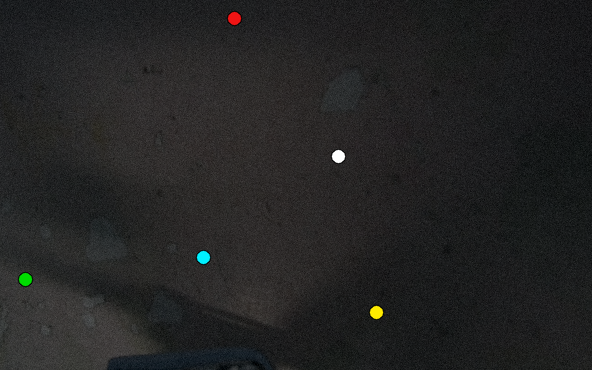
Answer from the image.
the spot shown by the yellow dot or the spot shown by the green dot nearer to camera the spot shown by the yellow dot
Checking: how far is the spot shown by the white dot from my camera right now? 9.4 centimeters
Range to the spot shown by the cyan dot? 10.5 centimeters
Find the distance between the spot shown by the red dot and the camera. 9.5 centimeters
